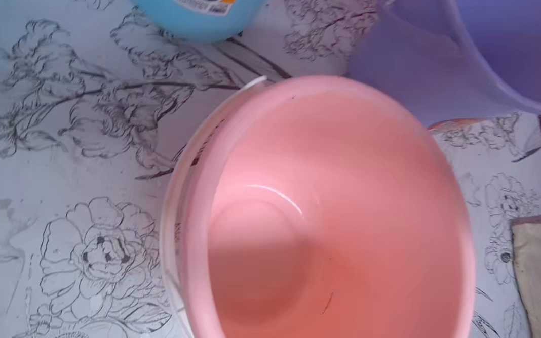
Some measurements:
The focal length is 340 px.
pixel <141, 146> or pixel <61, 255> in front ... pixel <61, 255>
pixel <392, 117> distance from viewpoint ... 10 inches
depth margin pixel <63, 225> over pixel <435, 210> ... 2 inches
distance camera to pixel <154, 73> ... 15 inches
